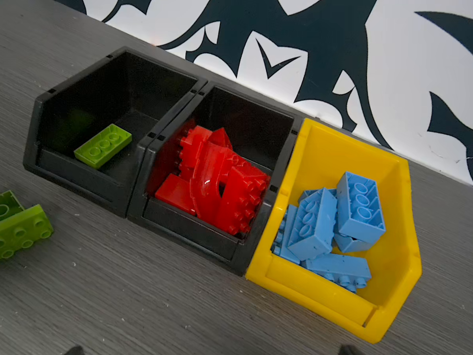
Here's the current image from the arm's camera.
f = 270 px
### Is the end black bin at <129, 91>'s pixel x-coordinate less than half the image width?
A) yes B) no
A)

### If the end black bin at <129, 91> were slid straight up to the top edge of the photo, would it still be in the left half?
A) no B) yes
B)

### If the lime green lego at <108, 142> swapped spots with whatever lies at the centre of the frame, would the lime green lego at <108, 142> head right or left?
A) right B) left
A)

